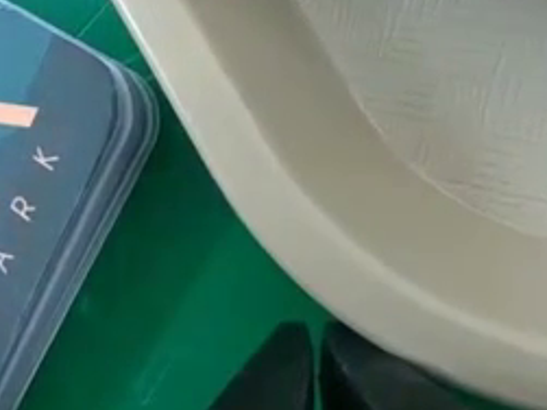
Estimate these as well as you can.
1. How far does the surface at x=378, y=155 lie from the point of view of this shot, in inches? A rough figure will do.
Approximately 5 in
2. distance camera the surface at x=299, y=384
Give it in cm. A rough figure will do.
Approximately 8 cm
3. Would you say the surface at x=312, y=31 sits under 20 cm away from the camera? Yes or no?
Yes
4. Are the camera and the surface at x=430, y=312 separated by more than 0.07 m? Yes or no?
Yes
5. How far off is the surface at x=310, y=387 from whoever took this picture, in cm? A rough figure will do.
Approximately 8 cm
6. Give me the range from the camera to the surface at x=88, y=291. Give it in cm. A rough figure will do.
Approximately 13 cm
